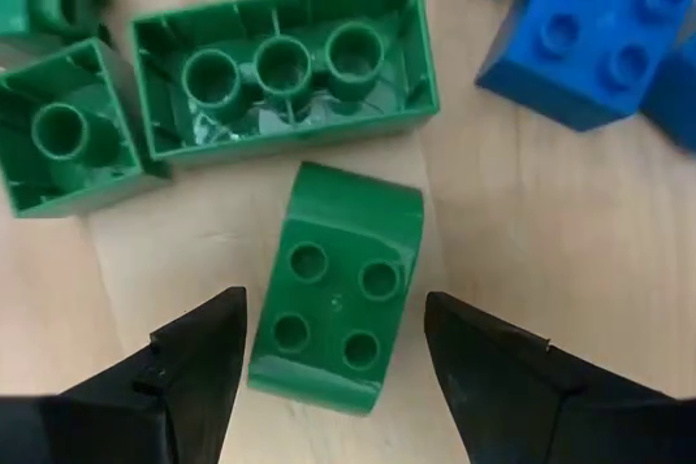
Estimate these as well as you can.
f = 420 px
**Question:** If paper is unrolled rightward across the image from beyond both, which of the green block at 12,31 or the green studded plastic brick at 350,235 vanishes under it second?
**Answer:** The green studded plastic brick.

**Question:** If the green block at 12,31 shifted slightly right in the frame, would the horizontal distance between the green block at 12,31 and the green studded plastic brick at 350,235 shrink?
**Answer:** Yes.

